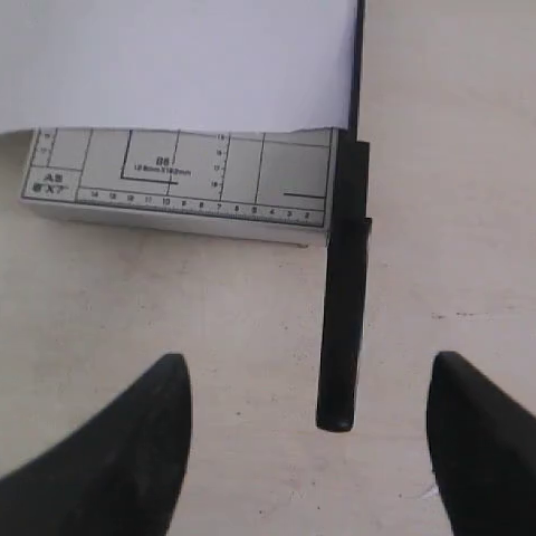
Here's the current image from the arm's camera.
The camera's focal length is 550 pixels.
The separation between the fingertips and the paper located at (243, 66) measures 26.3 centimeters.
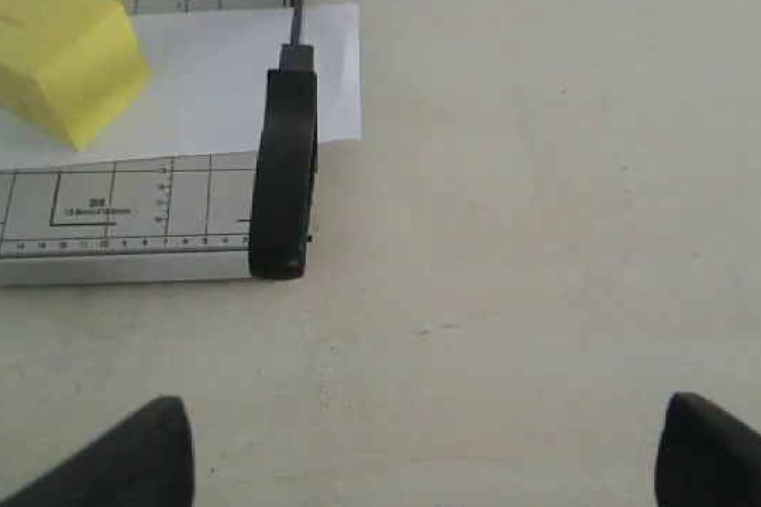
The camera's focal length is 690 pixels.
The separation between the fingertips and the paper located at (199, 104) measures 33.5 centimeters.
